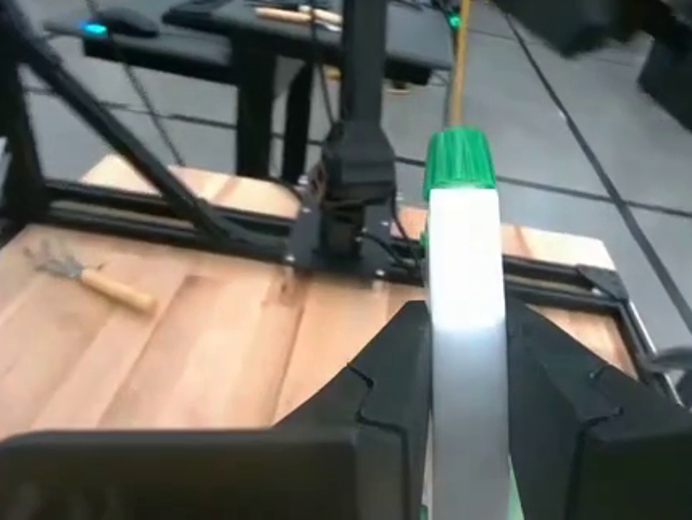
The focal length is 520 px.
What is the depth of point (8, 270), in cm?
54.3
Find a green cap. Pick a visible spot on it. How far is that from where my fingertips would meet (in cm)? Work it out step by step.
Where the fingertips would meet: pixel (464, 322), depth ≈ 10.9 cm
Green cap: pixel (458, 159), depth ≈ 10.8 cm
Ahead = object depth − fingertip depth = 10.8 − 10.9 = -0.1 cm
Right of the fingertips ≈ -0.1 cm
Down from the fingertips ≈ -3.4 cm
Distance = √(ahead² + right² + down²) = √((-0.1)² + (-0.1)² + (-3.4)²) = 3.4 cm
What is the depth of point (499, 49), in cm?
561.4
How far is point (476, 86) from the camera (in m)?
4.44
